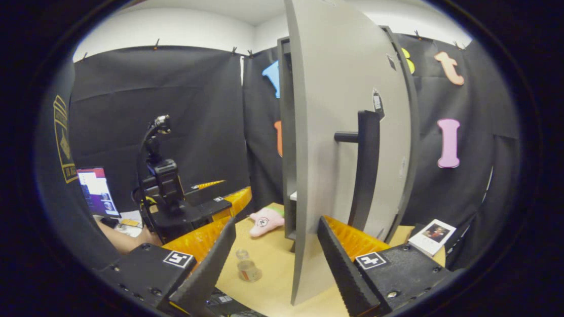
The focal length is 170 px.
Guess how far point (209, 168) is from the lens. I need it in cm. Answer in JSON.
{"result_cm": 107.8}

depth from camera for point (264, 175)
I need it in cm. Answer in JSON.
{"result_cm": 124.8}

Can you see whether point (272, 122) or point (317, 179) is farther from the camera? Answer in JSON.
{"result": "point (272, 122)"}

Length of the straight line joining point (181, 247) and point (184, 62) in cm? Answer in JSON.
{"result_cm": 128.6}

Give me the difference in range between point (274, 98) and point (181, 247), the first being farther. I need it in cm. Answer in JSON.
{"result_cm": 101.3}

